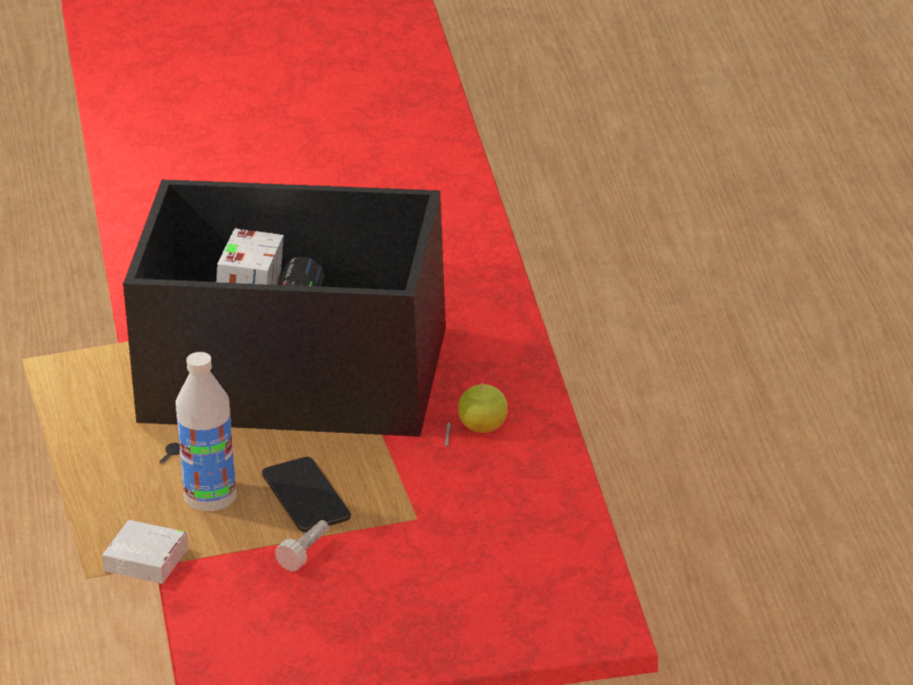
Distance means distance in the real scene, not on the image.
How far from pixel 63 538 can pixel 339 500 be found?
56.31 inches

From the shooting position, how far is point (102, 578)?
236.41 inches

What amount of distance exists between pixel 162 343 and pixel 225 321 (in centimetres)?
9.6

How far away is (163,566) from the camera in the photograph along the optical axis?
182.34 inches

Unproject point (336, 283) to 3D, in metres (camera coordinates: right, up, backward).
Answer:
(-0.164, 0.081, -5.068)

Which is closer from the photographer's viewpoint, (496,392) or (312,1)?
(496,392)

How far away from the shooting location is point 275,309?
4.804 meters

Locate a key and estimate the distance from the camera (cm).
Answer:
(170, 451), 487.1 cm

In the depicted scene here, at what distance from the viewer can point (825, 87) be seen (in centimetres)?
724.1

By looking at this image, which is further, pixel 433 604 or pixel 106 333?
pixel 106 333

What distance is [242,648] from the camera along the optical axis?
4.530 m

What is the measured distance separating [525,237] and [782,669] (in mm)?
1326

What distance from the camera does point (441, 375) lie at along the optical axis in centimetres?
500.6

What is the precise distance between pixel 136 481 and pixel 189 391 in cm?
20.0

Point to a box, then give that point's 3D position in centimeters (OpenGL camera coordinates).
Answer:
(145, 552), at (-38.9, -26.2, -465.2)

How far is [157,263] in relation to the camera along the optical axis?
16.279ft

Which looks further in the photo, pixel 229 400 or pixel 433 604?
pixel 229 400

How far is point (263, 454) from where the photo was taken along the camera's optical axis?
4.865 meters

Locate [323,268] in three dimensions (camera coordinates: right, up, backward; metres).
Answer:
(-0.180, 0.100, -5.057)
